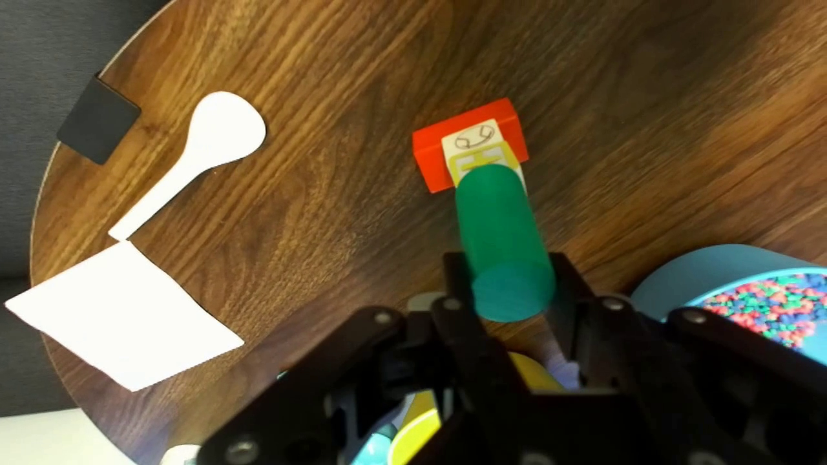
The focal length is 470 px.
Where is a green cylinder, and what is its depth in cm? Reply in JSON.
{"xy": [512, 273], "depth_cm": 15.1}
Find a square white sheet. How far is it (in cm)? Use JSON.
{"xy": [113, 309], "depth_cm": 35.9}
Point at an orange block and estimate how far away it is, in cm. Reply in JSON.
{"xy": [498, 110], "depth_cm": 26.2}
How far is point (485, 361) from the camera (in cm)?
9.6
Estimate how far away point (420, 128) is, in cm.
28.4
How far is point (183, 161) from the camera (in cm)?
27.9
